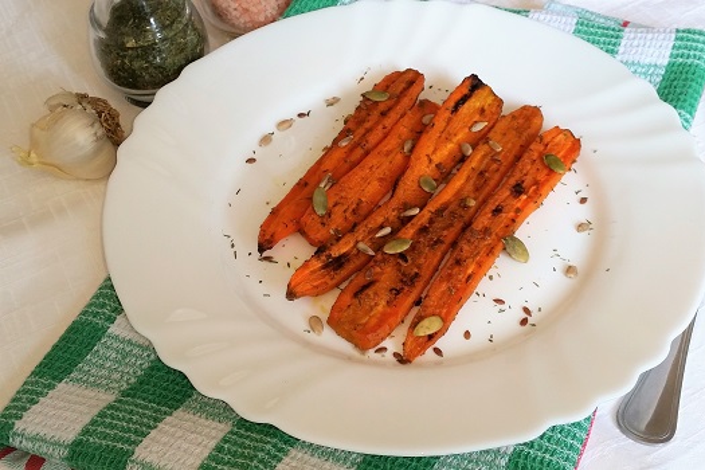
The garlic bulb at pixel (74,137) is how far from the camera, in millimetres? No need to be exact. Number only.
579
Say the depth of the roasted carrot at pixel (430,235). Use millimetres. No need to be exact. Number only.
550
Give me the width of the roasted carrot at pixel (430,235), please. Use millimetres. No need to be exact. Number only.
20
